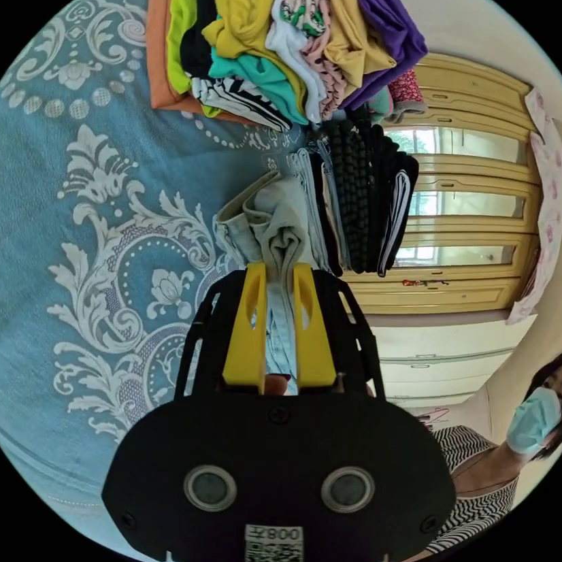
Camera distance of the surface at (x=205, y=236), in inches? Approx. 9.6 inches.
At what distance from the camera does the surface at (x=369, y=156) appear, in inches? Approx. 17.9 inches.
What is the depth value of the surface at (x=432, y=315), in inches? Approx. 58.6 inches.
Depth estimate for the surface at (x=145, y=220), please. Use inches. Approx. 6.3 inches.
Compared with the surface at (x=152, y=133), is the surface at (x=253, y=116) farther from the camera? Yep.
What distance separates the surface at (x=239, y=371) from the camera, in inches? Approx. 2.6 inches.
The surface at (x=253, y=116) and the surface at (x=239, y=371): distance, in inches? Approx. 13.7 inches.
